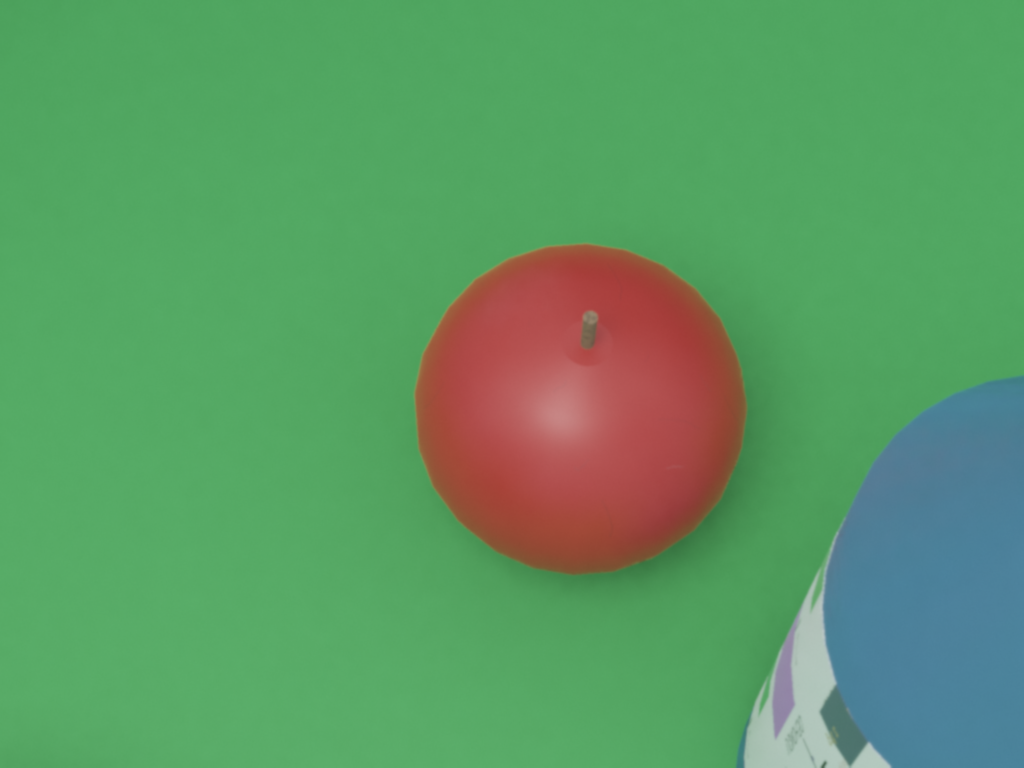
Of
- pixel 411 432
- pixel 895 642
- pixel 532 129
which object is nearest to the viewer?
pixel 895 642

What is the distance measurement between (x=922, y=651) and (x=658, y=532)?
109 mm

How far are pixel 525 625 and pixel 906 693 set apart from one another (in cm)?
14.0

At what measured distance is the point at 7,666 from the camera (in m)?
0.38

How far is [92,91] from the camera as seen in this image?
430 millimetres

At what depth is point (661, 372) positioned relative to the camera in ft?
1.13

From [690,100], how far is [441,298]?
7.2 centimetres

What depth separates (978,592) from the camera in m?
0.24

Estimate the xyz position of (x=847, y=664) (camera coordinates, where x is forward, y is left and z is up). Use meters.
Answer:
(0.264, -0.045, -0.037)

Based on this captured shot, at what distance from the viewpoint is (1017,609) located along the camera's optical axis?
0.770ft

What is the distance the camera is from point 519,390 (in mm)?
343

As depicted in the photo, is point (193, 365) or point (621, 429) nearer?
point (621, 429)

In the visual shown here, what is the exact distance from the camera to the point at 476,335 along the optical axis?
0.35 metres

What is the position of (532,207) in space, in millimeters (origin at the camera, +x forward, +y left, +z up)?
(420, -4, 37)

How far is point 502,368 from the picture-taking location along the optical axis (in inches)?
13.61

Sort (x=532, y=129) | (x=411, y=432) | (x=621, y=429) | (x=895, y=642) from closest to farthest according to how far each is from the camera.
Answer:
(x=895, y=642)
(x=621, y=429)
(x=411, y=432)
(x=532, y=129)

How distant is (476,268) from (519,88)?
45 millimetres

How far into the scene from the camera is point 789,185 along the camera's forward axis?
0.42m

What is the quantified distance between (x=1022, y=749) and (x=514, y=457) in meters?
0.12

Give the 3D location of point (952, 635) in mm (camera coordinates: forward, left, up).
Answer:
(243, -54, -31)

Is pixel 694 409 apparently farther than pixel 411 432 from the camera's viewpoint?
No

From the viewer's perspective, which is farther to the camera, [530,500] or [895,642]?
[530,500]
